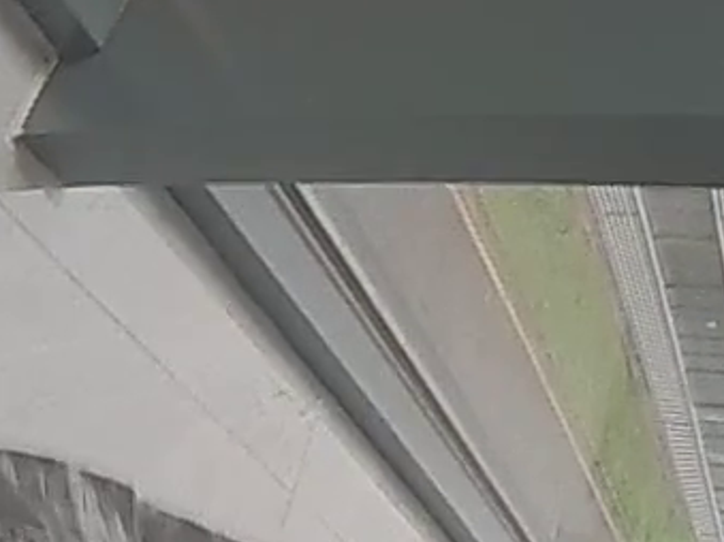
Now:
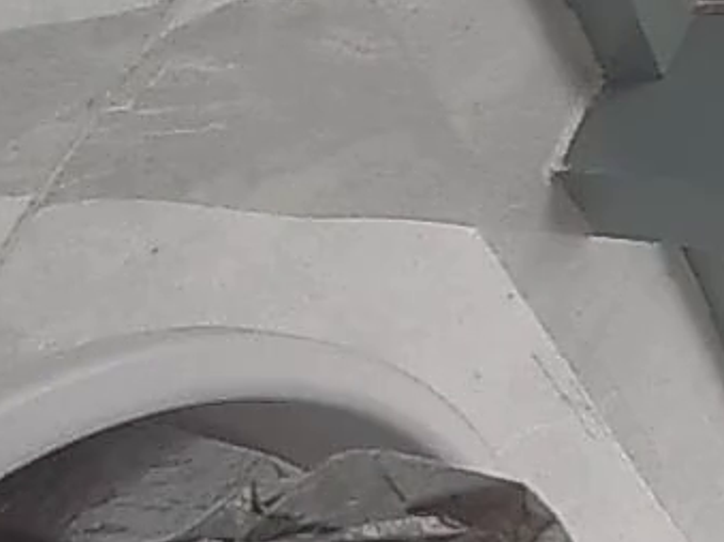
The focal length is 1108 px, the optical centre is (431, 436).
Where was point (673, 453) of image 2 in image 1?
[195, 375]
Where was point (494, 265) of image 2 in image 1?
out of view
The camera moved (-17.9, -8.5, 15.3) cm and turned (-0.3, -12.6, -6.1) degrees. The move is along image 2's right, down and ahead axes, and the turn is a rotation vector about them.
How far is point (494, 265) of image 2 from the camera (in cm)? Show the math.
Same point in image 1: out of view, so can't triangulate
Depth by eye ≈ 62.9 cm
